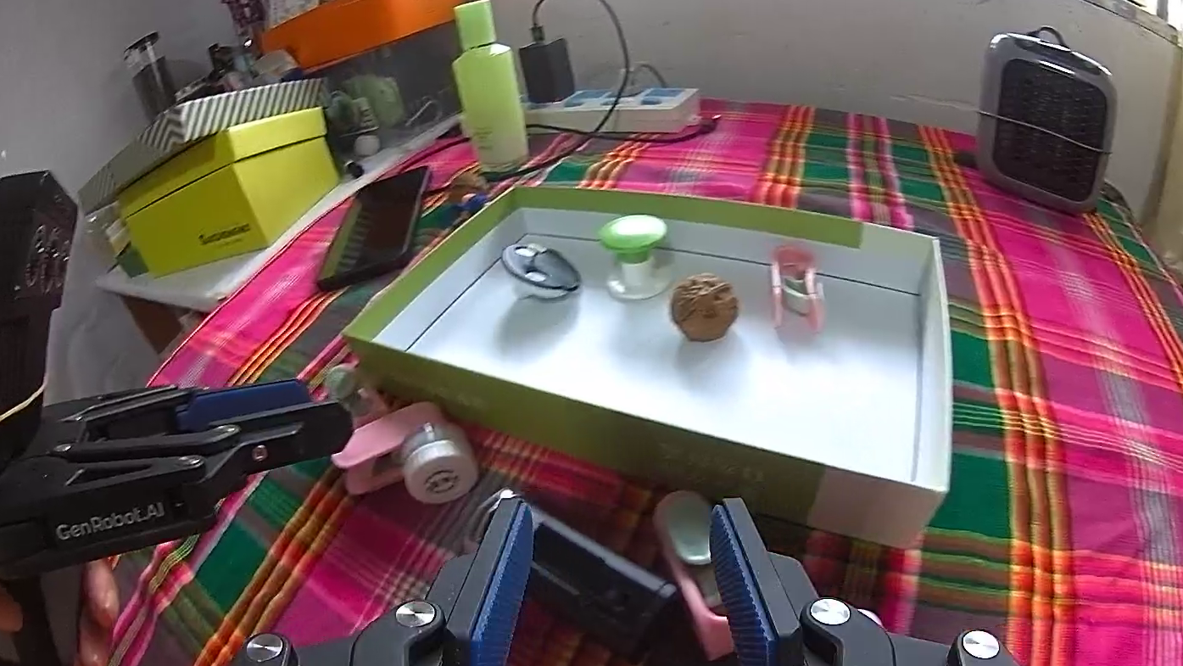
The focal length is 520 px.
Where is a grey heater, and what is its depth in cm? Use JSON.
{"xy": [1032, 148], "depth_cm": 27.0}
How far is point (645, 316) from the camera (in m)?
0.247
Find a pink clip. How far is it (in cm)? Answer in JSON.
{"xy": [791, 263], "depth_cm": 23.5}
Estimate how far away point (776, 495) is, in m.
0.155
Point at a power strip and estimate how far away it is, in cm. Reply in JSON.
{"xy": [650, 109], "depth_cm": 42.5}
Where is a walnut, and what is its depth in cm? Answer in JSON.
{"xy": [702, 301], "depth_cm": 21.4}
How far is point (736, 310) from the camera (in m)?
0.220
